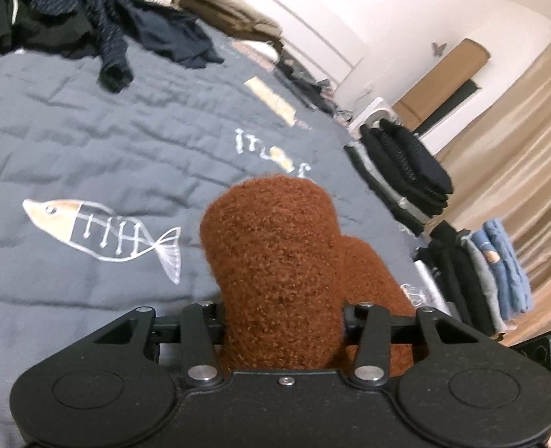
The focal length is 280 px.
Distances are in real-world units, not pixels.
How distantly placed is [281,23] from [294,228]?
5.545 feet

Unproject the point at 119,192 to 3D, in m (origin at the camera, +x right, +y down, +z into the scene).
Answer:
(-0.134, -0.027, 0.219)

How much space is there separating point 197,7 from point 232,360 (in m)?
1.33

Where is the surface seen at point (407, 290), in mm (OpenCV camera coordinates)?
(265, 134, 523)

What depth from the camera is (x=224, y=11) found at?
0.99 meters

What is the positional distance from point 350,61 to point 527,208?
1.43 meters

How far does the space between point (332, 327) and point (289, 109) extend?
869 millimetres

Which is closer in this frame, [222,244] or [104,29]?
[222,244]

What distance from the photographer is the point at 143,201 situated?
0.23 metres

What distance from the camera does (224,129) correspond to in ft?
1.43

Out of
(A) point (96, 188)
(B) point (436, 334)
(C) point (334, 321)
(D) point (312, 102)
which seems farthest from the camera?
(D) point (312, 102)

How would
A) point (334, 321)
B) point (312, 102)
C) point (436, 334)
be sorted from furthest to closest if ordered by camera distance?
point (312, 102) → point (334, 321) → point (436, 334)

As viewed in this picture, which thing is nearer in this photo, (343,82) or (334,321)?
(334,321)

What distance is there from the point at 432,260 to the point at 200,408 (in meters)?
0.72

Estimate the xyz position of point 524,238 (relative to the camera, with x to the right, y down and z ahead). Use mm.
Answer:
(1285, 78, 1059)

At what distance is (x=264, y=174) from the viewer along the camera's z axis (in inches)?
16.94

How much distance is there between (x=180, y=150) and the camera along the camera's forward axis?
32.1cm

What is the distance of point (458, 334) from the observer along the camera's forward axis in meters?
0.07

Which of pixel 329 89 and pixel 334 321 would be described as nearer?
pixel 334 321

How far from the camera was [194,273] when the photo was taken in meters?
0.23

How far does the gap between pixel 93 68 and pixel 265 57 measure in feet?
3.68

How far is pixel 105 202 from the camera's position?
0.665 feet

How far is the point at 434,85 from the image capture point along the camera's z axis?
1663 millimetres
